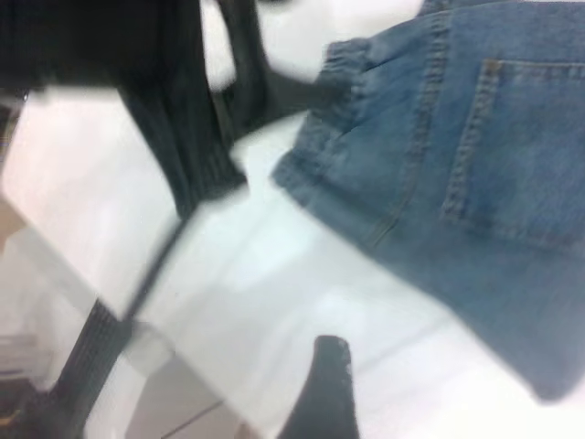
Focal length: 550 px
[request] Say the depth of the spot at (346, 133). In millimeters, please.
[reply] 495 millimeters
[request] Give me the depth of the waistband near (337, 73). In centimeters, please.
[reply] 50.5 centimeters
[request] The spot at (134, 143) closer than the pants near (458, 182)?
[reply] nope
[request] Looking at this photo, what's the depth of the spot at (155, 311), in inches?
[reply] 27.2 inches
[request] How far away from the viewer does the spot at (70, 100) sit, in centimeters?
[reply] 87.9 centimeters
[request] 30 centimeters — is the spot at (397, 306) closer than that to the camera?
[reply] nope
